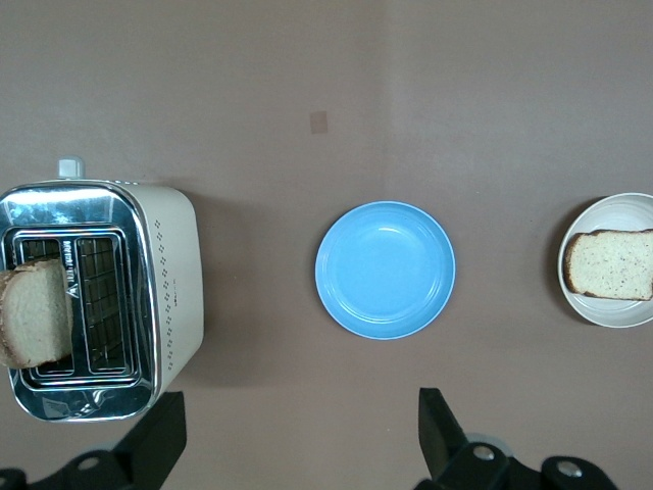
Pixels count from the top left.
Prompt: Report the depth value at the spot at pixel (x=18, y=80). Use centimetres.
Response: ~53.1 centimetres

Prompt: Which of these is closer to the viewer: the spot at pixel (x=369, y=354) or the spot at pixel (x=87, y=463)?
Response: The spot at pixel (x=87, y=463)

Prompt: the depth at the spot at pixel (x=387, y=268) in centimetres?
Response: ~57.3 centimetres

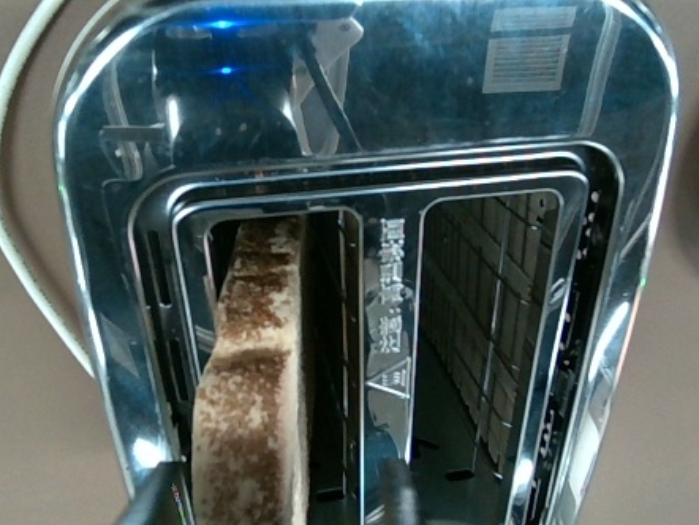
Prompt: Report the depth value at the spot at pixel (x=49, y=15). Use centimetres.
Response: ~26.9 centimetres

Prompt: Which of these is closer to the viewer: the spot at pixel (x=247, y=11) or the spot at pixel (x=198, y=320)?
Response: The spot at pixel (x=247, y=11)

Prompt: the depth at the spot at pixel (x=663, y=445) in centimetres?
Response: ~50.4 centimetres

